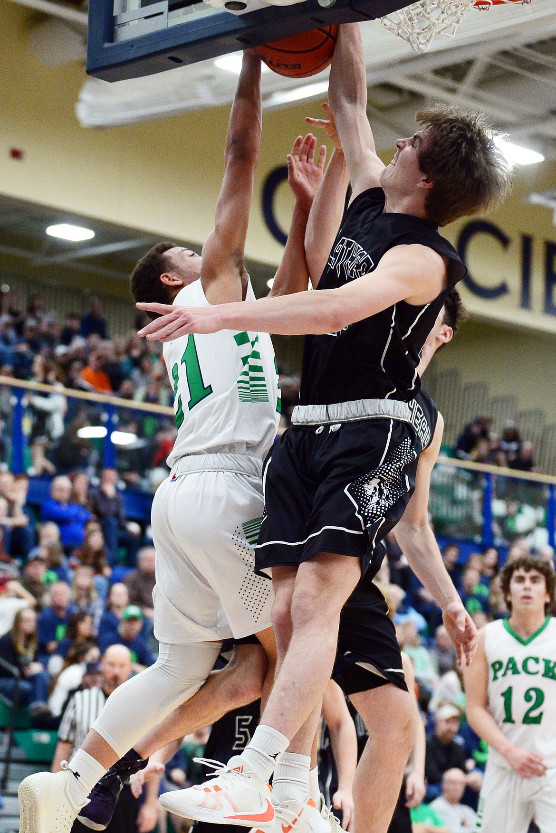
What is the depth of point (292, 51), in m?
4.10
